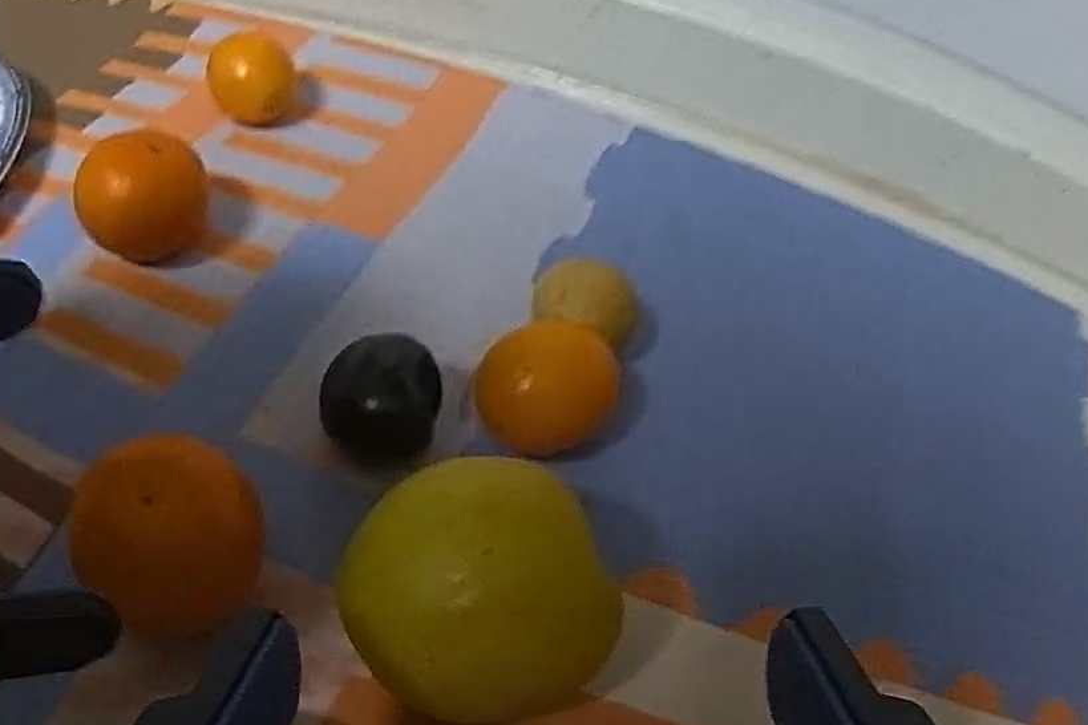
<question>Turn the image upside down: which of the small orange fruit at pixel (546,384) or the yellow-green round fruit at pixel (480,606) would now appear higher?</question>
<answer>The yellow-green round fruit.</answer>
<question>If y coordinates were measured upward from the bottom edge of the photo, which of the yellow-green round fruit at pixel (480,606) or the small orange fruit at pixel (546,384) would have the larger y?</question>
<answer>The small orange fruit.</answer>
